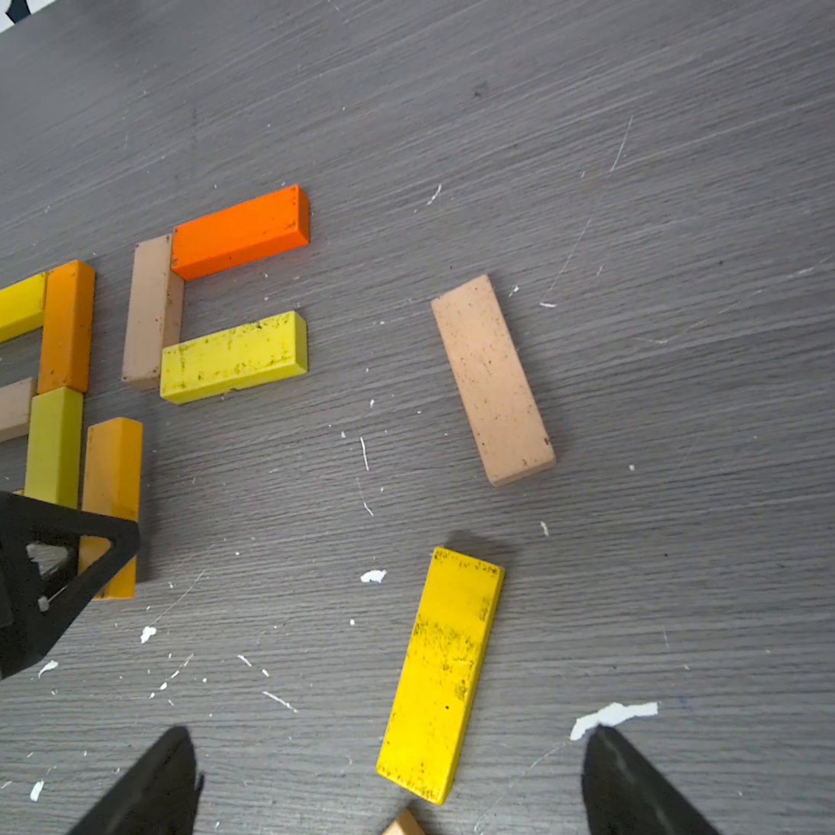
What is the longest measurement of the tan plank near [509, 431]?
[A] 4 inches
[B] 2 inches
Answer: [A]
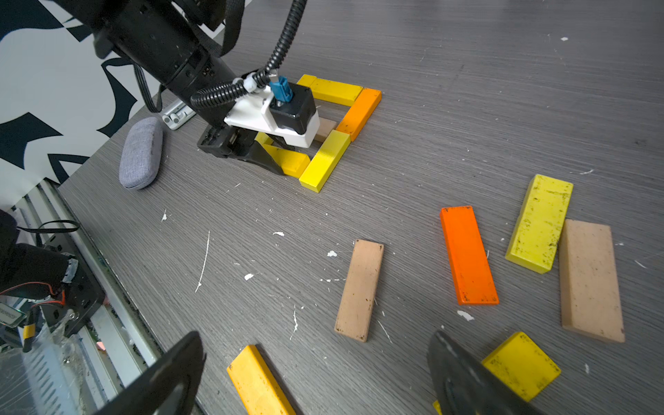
What is the longest measurement of the yellow stub near [536, 235]?
[A] 1 inch
[B] 4 inches
[C] 6 inches
[D] 2 inches
Answer: [B]
